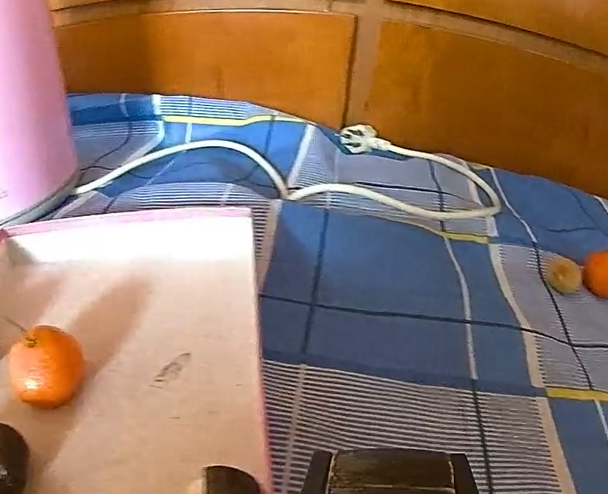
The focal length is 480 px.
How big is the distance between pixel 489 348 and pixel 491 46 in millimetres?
334

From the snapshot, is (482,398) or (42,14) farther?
(42,14)

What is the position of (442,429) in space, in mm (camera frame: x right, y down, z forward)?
(66, 87, 210)

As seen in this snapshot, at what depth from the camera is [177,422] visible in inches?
7.91

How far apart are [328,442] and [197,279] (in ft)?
0.439

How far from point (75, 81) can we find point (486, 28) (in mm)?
451

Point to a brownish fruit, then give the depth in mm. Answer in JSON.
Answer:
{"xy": [565, 275], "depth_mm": 311}

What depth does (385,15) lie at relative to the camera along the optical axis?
44.1 centimetres

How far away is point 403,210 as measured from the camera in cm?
34.6

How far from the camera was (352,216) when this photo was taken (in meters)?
0.350

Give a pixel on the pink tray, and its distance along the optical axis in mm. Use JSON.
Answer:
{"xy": [205, 244], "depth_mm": 304}

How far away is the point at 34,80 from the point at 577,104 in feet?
1.712

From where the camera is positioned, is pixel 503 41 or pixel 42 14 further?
pixel 503 41

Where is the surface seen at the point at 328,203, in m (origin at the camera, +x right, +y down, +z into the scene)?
(0.019, -0.034, 0.370)

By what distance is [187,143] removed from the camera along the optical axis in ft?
1.456

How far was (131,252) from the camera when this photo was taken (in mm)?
304

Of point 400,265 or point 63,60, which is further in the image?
point 63,60

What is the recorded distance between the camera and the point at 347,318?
27.6 centimetres

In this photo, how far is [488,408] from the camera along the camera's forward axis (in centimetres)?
22.3
